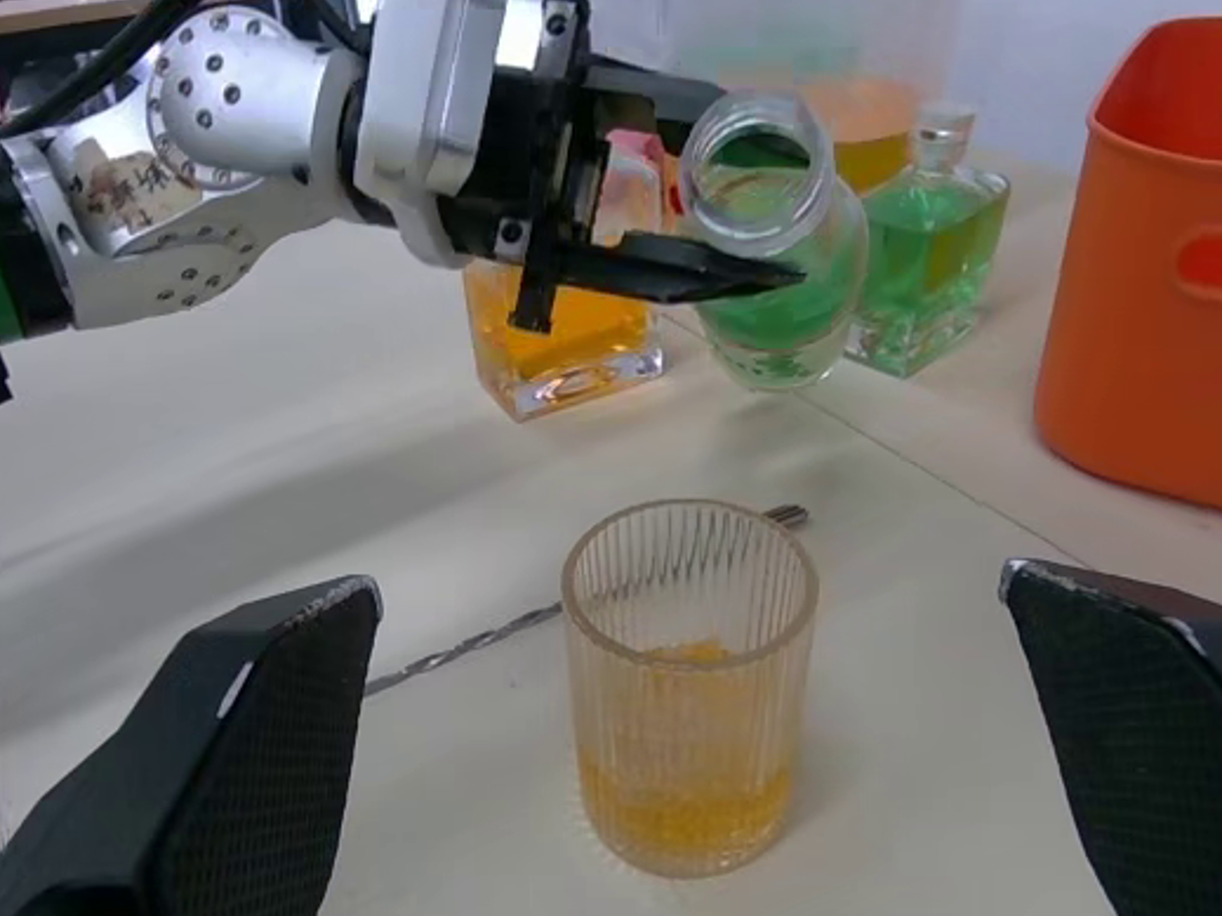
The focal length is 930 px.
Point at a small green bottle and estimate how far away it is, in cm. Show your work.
Pixel: (938, 217)
Edge pixels: (893, 374), (960, 107)
Size in the image = sqrt((960 - 893)^2 + (374 - 107)^2) = 275 px
Physical size ≈ 13.5 cm
Distance = focal length * physical size / size in the image = 930 * 13.5 / 275 = 45.7 cm
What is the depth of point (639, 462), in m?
0.446
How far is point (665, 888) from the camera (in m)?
0.276
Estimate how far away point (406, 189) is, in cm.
27.4
